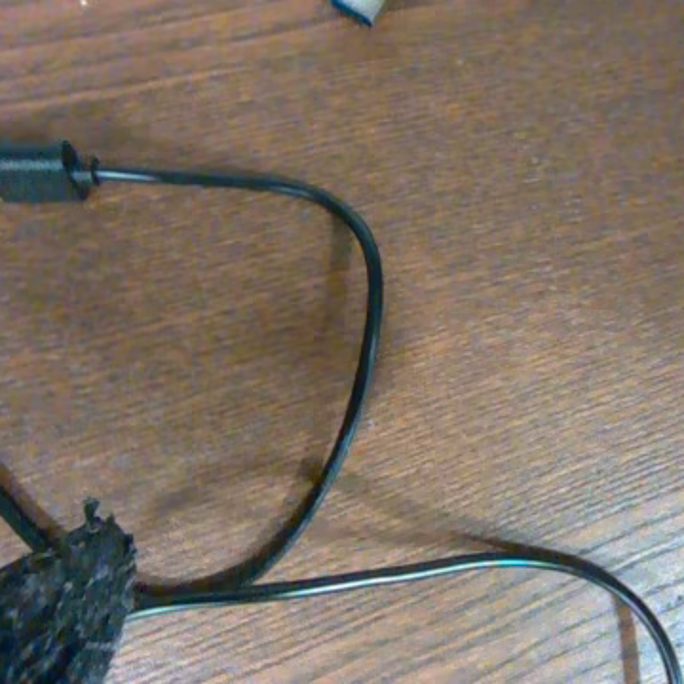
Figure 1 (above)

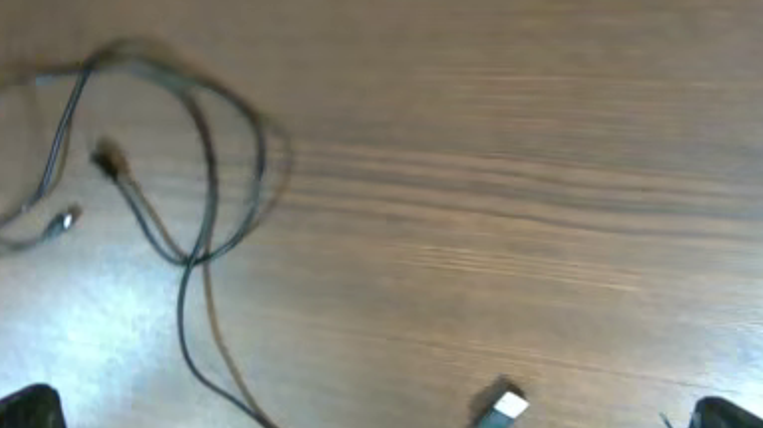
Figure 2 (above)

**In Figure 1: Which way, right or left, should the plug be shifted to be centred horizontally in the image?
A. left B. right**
B. right

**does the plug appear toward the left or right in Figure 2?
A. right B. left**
A. right

